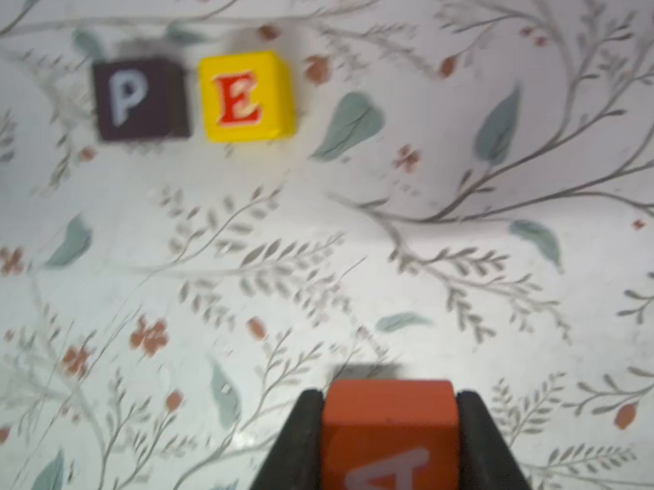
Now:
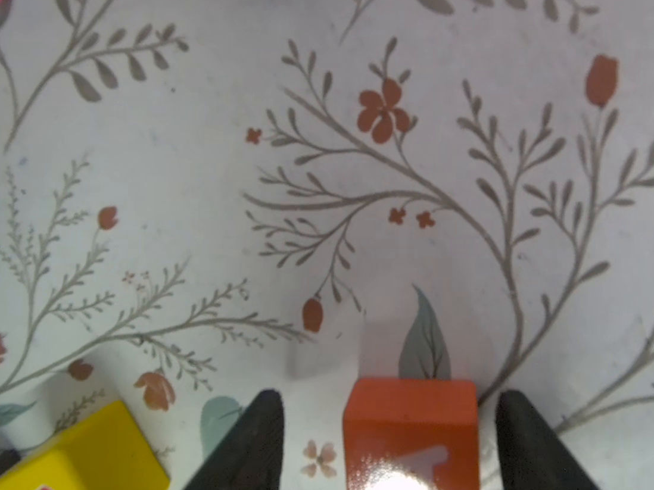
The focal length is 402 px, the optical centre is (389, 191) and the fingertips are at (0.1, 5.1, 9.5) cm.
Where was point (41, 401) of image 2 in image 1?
[226, 41]
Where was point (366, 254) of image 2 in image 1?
[497, 46]
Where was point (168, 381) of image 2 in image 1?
[329, 68]
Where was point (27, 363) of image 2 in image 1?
[229, 10]
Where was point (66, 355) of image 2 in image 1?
[263, 17]
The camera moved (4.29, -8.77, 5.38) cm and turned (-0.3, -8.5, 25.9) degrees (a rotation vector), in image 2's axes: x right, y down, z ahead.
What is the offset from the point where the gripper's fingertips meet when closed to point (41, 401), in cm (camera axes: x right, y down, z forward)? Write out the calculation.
Same point in image 1: (226, 41)
Lens distortion: small, but non-square pixels can throw off triangulation
Depth by eye ≈ 12.0 cm
Right of the camera ≈ -10.4 cm
Down from the camera ≈ 5.9 cm
From the fingertips = (right, down, depth) − fingertips = (-10.4, 5.9, 12.0) − (0.1, 5.1, 9.5) = (-10.5, 0.8, 2.5) cm
Between the fingers? no
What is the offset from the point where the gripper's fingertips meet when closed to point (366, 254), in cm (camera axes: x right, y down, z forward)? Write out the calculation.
Same point in image 1: (497, 46)
Lens distortion: small
With the camera's turn undone = (497, 46) rotated by (0.3, 8.5, -25.9) degrees = (482, -10)
Disparity in y = -10 − 254 = -264 px
Pixels from centre = -10 − 191 = -201 px
Depth = (focal length × move down − pixels from centre × move ahead) / disparity = (402 × (-8.77) − (-201) × 5.38) / (-264) = (-3525.54 − (-1081.38)) / (-264) = -2444.16 / (-264) = 9.3 cm
Right of the camera ≈ -0.5 cm
Down from the camera ≈ 1.3 cm
From the fingertips = (right, down, depth) − fingertips = (-0.5, 1.3, 9.3) − (0.1, 5.1, 9.5) = (-0.6, -3.8, -0.2) cm
Between the fingers? no
